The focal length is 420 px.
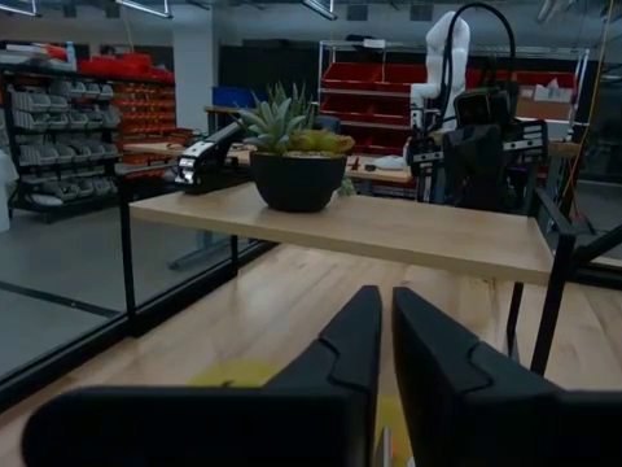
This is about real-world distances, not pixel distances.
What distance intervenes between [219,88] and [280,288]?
15.731 feet

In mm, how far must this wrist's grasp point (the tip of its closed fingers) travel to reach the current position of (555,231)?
264

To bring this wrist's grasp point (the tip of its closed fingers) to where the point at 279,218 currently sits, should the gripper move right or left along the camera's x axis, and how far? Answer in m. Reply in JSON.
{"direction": "left", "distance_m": 0.051}

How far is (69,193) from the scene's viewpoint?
12.943ft

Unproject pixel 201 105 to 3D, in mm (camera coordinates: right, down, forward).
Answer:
(-1255, -1480, 5026)

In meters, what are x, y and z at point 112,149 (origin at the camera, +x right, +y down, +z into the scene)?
(-1.924, -0.814, 4.297)

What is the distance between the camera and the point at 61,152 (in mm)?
3860

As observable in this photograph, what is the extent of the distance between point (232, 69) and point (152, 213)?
5.009 meters

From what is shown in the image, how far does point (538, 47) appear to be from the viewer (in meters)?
4.108

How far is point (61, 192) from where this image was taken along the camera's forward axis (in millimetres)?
3870

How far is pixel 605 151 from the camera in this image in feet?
14.203

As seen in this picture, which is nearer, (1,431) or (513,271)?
(513,271)

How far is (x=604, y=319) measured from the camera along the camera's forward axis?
546mm

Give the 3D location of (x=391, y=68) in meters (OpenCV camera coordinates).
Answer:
(0.831, -1.686, 4.225)

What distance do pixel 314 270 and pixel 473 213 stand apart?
29.4 centimetres

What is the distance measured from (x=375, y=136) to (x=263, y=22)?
6.058ft

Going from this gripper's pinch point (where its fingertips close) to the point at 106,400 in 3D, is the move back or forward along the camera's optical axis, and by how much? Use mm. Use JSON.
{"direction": "back", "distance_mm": 71}

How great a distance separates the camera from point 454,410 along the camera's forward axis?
61mm

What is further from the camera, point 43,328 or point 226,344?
point 43,328

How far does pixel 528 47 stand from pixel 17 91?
468.3 cm

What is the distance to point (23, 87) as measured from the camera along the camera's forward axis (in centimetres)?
365.9

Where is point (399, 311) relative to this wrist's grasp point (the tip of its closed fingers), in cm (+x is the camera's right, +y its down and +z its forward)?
(-0.2, -0.3, -1.6)

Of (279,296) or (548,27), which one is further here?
(548,27)

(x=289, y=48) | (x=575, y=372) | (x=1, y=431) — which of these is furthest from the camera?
(x=289, y=48)

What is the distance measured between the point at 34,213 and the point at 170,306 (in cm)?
399.0

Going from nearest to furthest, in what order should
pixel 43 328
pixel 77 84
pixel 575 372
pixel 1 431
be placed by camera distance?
pixel 1 431 < pixel 575 372 < pixel 43 328 < pixel 77 84

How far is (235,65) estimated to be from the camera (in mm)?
4995
